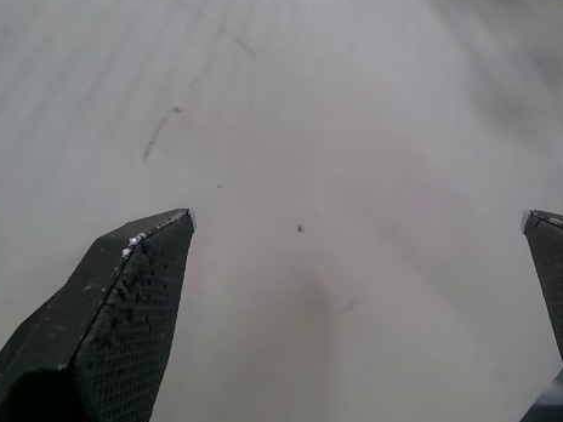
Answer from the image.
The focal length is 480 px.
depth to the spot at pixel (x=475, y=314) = 13.8 centimetres
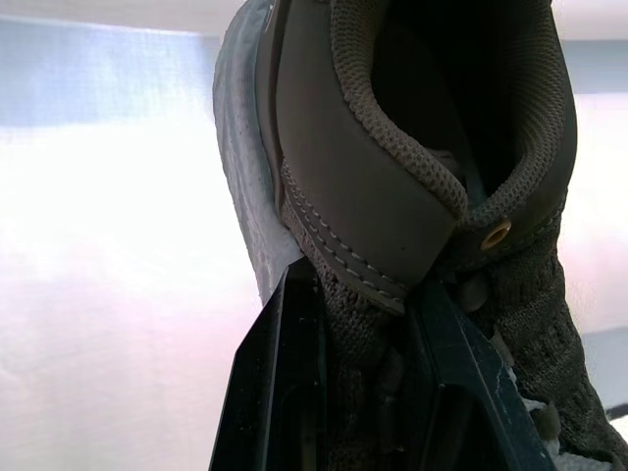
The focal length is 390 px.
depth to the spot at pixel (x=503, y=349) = 8.7 centimetres
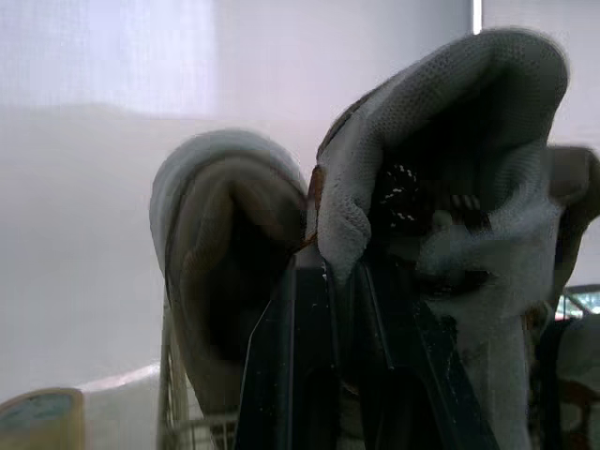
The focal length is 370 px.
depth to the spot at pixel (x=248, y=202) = 12.0 centimetres
